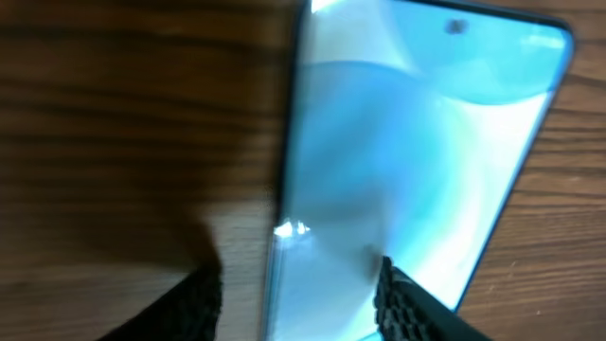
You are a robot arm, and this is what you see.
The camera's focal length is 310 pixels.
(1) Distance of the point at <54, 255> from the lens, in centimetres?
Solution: 8.4 cm
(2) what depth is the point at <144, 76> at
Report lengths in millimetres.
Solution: 70 mm
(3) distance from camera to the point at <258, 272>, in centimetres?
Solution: 10.2 cm
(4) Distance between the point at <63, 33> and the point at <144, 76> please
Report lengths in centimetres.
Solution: 1.7 cm
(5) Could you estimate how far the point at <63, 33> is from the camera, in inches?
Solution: 2.5 in
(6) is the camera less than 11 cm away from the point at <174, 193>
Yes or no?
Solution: yes
